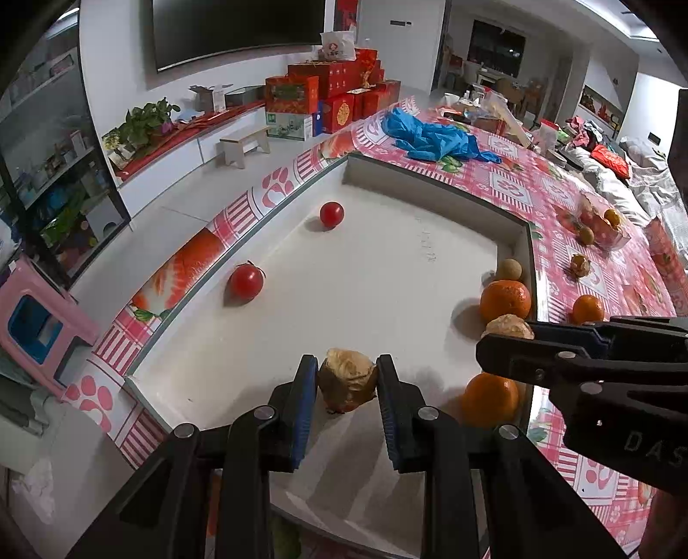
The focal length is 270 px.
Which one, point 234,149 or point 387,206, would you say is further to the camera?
point 234,149

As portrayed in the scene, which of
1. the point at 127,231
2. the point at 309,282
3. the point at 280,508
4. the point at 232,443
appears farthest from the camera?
the point at 127,231

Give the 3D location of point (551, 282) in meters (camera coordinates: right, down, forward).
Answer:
(0.219, 0.000, 0.221)

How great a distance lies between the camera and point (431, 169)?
34.4cm

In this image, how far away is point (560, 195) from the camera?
37.5 cm

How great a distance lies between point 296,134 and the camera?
1.67 meters

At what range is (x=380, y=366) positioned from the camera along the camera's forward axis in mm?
110

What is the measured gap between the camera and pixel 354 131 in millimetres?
338

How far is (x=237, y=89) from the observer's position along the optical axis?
1.48m

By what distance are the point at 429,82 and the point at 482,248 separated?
14.806 feet

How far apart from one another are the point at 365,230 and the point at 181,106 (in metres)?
1.75

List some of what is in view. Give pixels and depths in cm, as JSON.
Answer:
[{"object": "white tray", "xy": [388, 279], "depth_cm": 20.3}]

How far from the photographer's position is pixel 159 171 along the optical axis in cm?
106.1

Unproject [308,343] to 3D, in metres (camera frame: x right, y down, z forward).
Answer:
(-0.022, 0.041, 0.166)

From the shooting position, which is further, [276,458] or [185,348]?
[185,348]

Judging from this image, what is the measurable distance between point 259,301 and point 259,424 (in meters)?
0.12

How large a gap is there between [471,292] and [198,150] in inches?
62.63

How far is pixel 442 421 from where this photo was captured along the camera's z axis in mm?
69
